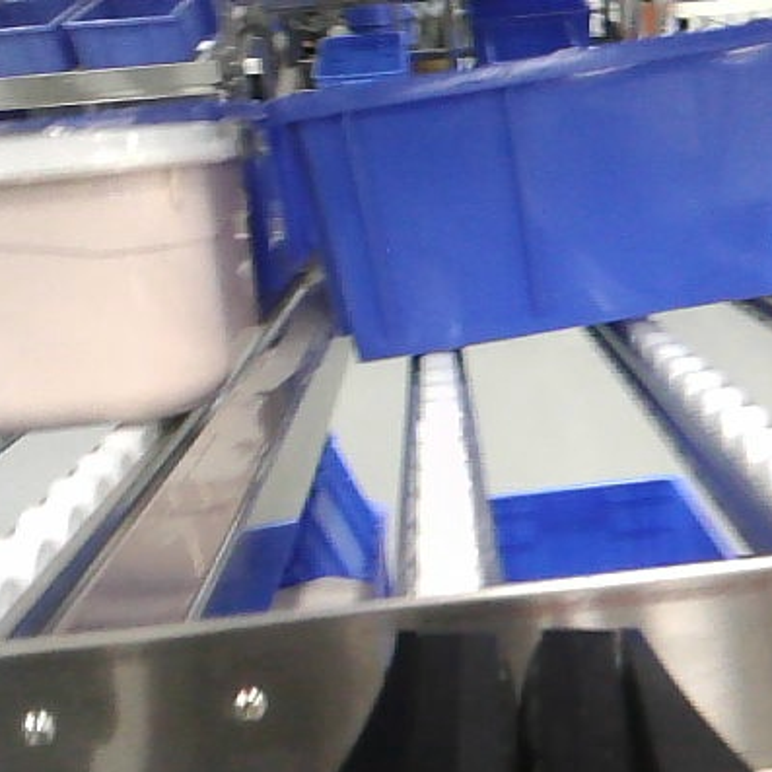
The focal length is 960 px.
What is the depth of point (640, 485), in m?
1.354
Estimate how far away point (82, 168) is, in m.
0.451
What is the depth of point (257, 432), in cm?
42.2
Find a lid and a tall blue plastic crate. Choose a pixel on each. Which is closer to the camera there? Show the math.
Lid: at (55, 154), depth ≈ 44.9 cm
Tall blue plastic crate: at (625, 179), depth ≈ 60.2 cm
Comparison: 44.9 < 60.2
Closer: lid
